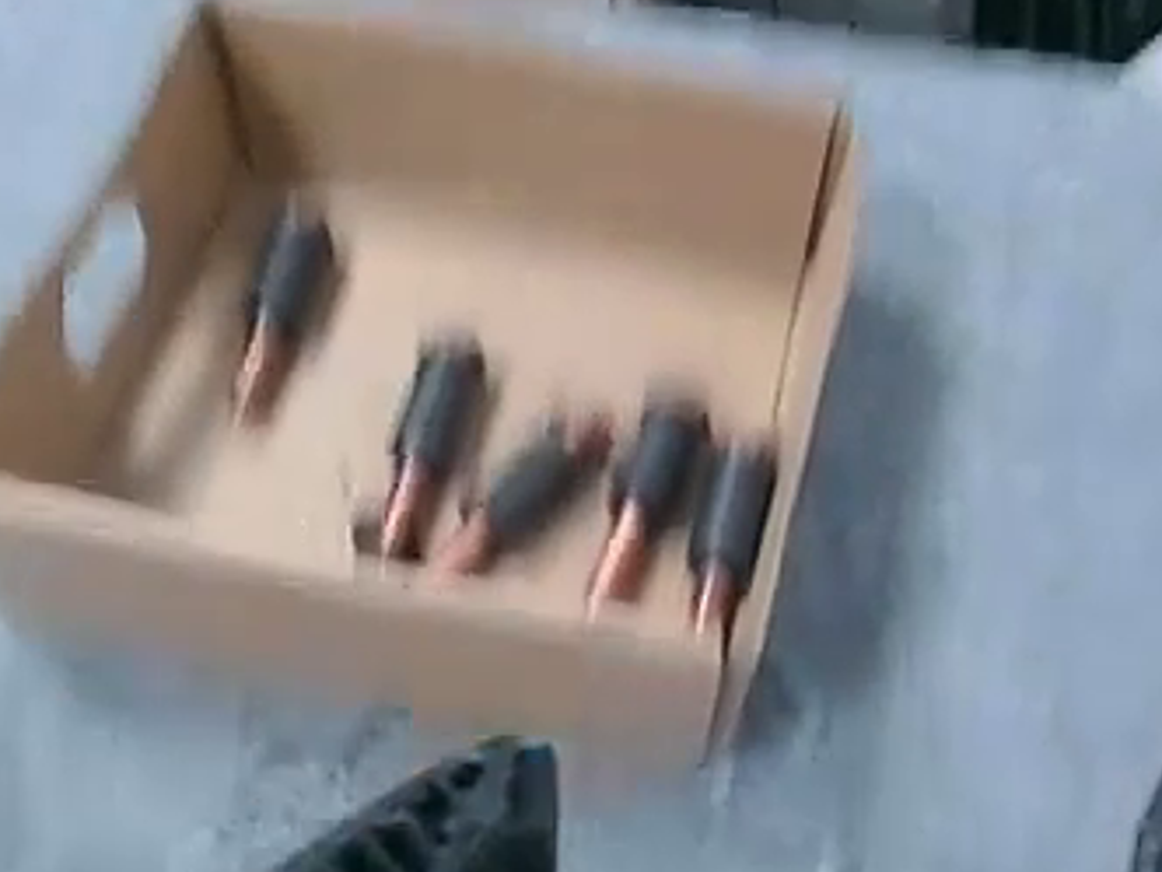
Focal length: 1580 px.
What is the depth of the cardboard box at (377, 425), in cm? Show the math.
Physical size ≈ 18.2 cm
Endpoints: (317, 689), (468, 34)
Size in pixels = √((468 − 317)² + (689 − 34)²) = 672 px
Distance = focal length × physical size / size in pixels = 1580 × 18.2 / 672 = 42.8 cm
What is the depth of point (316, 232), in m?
0.450
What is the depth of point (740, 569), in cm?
38.6
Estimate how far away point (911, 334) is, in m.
0.460
